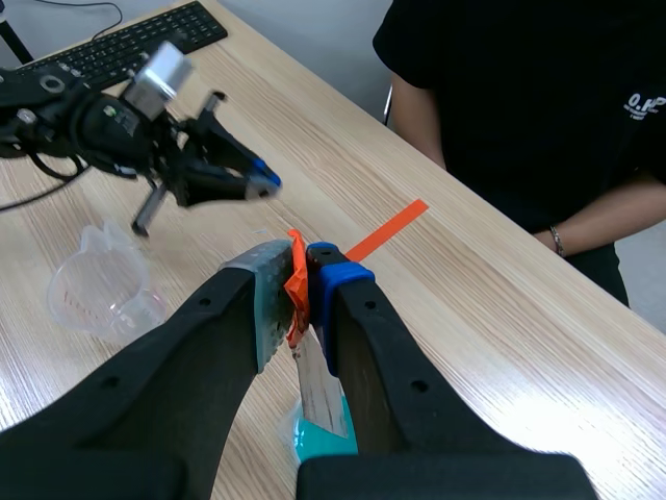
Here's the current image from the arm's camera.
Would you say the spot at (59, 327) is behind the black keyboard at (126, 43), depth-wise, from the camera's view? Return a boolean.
false

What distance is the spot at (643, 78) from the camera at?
about 458 mm

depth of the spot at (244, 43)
about 726 mm

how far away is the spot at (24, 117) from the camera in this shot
about 304 mm

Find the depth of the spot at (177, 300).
about 471 mm

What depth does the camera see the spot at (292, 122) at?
about 620 mm

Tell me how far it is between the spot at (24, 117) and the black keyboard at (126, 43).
about 498 mm

